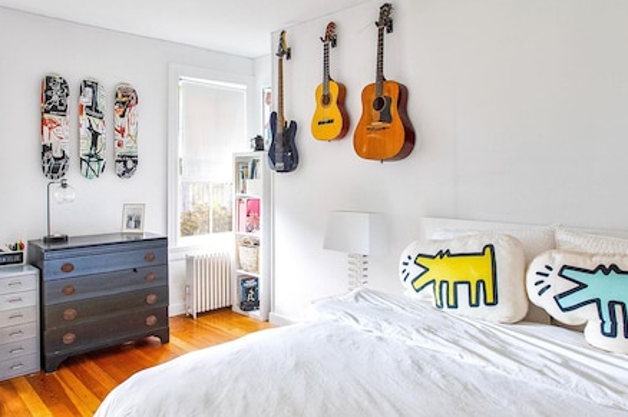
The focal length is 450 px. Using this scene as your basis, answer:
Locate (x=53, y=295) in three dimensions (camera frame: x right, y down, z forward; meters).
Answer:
(-1.73, 0.58, 2.79)

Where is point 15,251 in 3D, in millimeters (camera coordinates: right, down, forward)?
(-2080, 301, 2885)

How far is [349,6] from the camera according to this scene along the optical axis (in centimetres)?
327

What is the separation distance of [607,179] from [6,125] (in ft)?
12.2

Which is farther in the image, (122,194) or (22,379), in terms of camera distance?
(122,194)

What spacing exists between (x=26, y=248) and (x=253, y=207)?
1.92 meters

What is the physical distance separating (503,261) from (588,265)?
0.31 m

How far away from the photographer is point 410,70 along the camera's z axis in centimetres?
299

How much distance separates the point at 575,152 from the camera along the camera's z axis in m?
2.46

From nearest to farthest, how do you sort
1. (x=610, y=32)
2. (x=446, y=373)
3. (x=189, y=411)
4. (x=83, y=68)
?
(x=189, y=411)
(x=446, y=373)
(x=610, y=32)
(x=83, y=68)

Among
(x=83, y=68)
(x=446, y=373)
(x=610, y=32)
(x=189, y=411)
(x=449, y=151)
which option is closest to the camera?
(x=189, y=411)

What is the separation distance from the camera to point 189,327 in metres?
3.81

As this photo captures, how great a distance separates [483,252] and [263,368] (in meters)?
1.21

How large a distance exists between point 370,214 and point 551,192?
0.99 m

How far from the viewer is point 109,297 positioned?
308cm

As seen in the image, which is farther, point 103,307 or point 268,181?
point 268,181

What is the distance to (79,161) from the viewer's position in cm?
336

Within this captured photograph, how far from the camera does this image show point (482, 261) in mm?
2159

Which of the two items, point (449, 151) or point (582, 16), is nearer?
point (582, 16)

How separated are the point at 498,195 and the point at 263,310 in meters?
2.19

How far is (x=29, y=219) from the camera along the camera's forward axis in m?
3.13

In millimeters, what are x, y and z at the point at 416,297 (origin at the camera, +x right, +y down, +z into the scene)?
(500, 446, 2332)

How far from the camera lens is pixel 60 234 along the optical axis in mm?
3298
